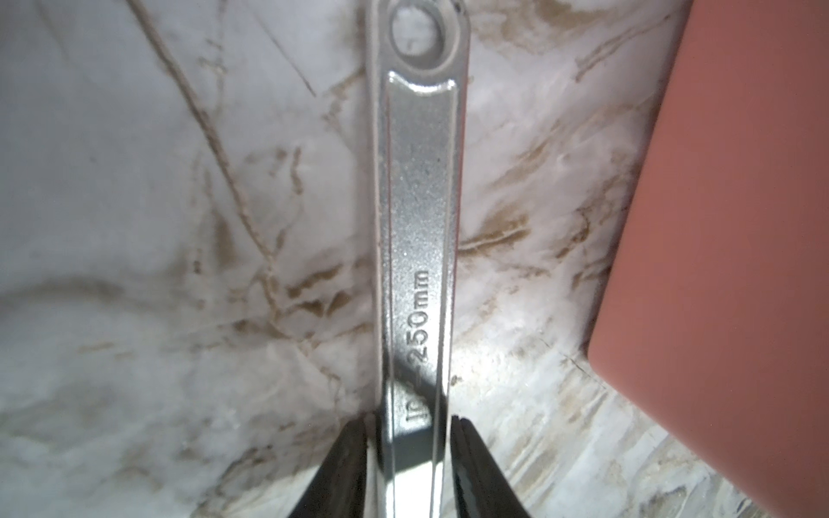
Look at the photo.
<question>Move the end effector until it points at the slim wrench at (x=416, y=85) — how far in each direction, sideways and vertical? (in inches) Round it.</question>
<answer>0 to the right and 4 up</answer>
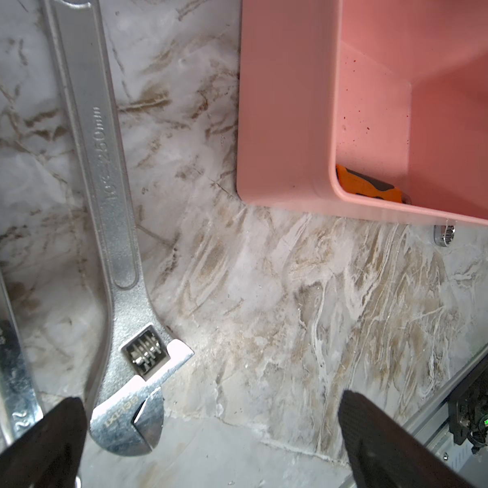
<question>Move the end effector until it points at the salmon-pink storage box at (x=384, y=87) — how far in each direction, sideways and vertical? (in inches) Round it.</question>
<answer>6 to the right and 4 up</answer>
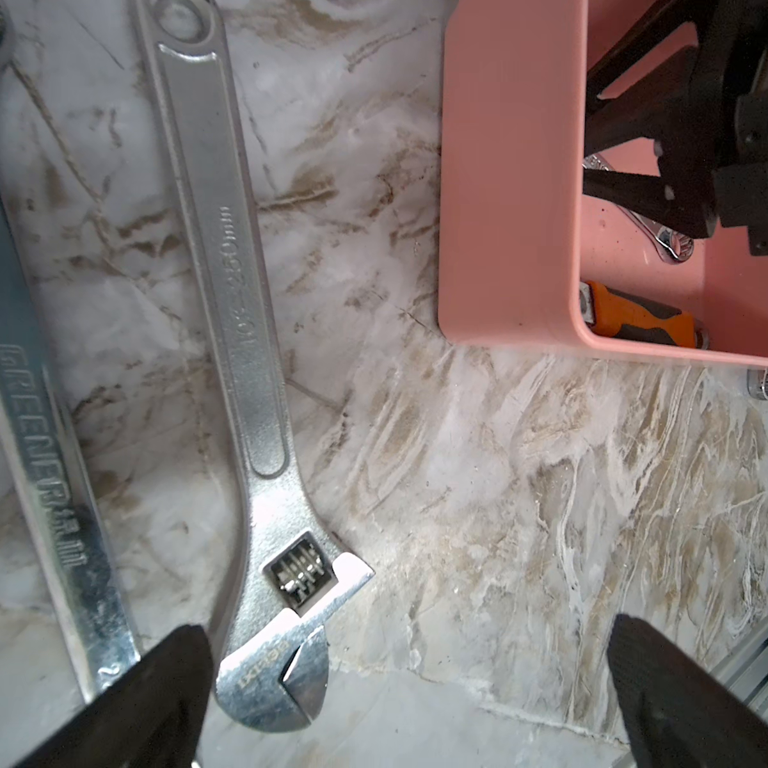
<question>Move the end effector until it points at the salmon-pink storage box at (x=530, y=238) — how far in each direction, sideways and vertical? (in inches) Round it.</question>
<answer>1 to the right and 3 up</answer>
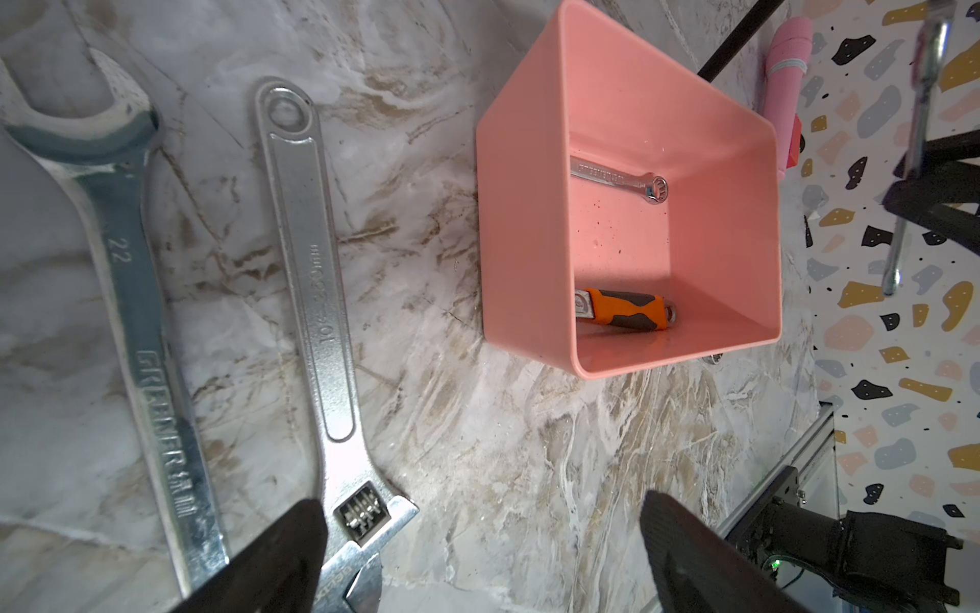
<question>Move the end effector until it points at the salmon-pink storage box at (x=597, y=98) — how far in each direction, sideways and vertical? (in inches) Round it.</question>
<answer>3 to the right and 4 up</answer>
